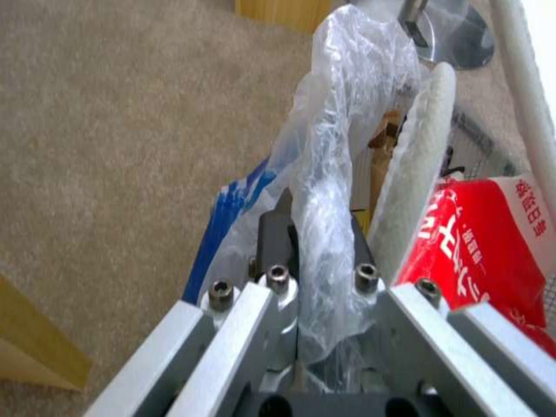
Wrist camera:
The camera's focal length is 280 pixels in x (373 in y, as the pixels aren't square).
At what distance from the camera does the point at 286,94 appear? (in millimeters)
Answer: Around 619 millimeters
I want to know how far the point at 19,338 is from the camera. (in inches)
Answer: Around 8.6 inches
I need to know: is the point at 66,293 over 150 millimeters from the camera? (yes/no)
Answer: Yes
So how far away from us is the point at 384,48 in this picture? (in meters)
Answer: Around 0.146 meters
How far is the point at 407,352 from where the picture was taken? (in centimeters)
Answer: Around 7.8 centimeters
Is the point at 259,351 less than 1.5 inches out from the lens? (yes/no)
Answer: No
